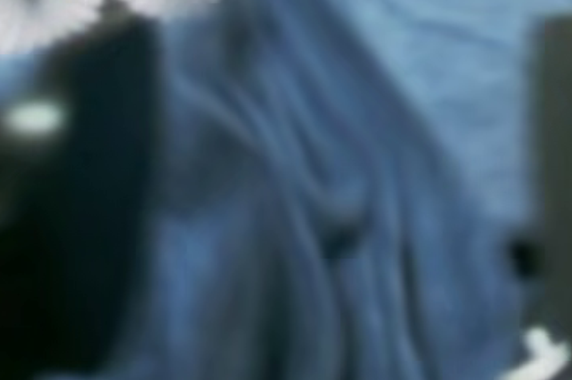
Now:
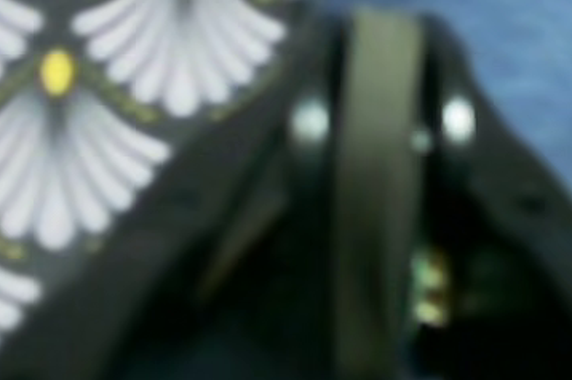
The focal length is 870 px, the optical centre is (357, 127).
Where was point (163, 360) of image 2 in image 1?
on the gripper
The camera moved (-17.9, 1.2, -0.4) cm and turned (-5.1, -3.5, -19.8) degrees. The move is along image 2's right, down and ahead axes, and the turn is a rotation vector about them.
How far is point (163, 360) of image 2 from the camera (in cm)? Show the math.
Same point in image 1: it moves with the camera, so can't triangulate
Depth: about 7.7 cm
